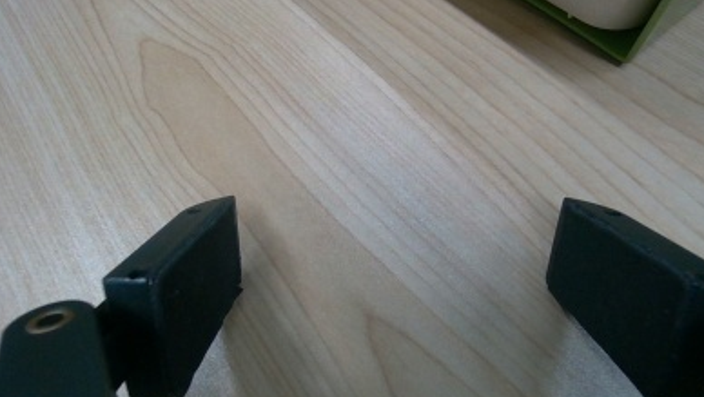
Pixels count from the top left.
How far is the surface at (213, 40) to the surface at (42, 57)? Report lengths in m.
0.061 metres
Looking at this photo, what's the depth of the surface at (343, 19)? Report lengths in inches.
5.9 inches
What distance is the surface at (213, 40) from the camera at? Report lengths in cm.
14.4 centimetres
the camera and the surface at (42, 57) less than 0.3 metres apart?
yes
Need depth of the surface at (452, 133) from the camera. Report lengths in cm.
12.3 centimetres
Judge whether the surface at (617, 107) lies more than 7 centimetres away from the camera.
yes
